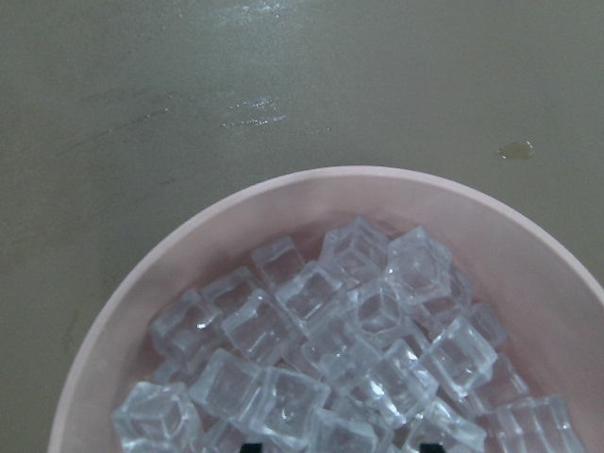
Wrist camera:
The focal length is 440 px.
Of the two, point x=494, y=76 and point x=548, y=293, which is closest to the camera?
point x=548, y=293
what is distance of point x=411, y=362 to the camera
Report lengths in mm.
177 millimetres
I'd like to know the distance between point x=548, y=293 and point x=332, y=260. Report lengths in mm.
83 millimetres
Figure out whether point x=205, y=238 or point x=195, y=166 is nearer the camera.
point x=205, y=238
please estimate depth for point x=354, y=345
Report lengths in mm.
175 millimetres
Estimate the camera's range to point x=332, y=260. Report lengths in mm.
184 millimetres
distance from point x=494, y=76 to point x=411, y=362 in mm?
189 millimetres
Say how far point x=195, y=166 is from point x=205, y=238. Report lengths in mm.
100 millimetres
